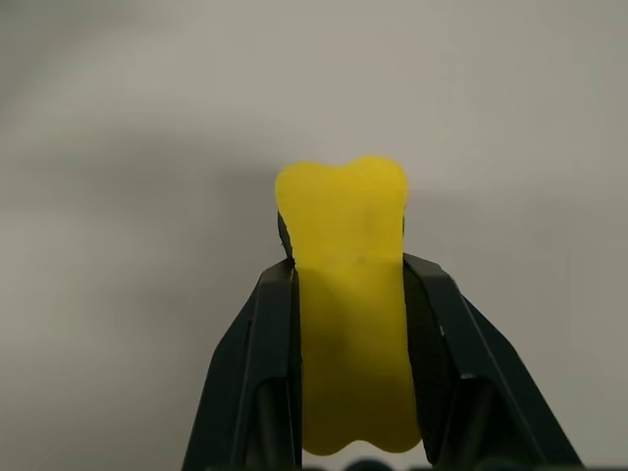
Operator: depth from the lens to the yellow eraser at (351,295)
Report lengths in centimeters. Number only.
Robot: 8.6
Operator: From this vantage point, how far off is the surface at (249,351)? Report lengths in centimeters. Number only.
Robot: 6.4
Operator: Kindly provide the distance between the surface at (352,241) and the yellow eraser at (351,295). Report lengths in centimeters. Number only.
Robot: 1.2
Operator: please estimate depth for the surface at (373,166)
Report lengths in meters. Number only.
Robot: 0.097
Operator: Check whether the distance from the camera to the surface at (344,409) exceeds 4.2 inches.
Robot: No.
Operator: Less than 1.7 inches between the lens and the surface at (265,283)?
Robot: No.
